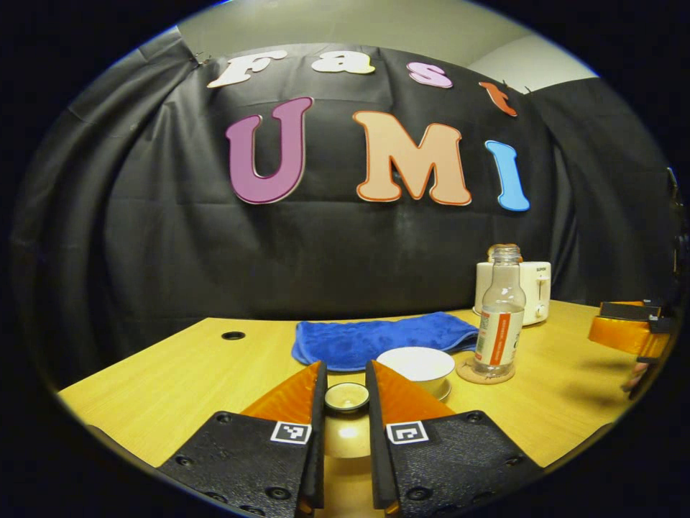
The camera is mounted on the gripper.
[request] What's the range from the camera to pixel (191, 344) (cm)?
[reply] 34.3cm.
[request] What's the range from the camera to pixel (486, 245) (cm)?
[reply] 57.0cm.
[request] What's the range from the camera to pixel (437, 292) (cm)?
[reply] 57.9cm.
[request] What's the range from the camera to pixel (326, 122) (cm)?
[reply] 51.5cm.
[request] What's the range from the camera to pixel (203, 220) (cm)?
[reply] 51.9cm.
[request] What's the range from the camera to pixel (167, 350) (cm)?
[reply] 29.2cm.
